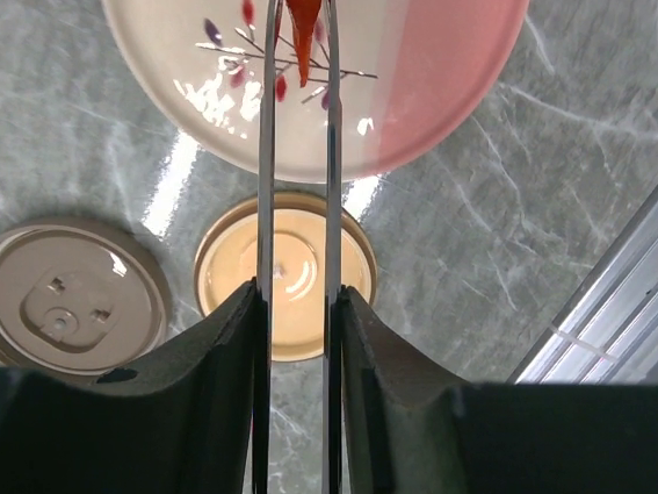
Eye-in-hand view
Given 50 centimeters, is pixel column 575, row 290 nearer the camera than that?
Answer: yes
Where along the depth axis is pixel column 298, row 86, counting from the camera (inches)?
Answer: about 9.4 inches
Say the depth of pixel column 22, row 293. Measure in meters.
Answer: about 0.272 meters
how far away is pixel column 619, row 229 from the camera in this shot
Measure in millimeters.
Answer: about 299 millimeters
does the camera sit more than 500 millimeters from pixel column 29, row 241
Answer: no
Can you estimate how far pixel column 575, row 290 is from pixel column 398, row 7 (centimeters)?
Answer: about 22.0 centimeters
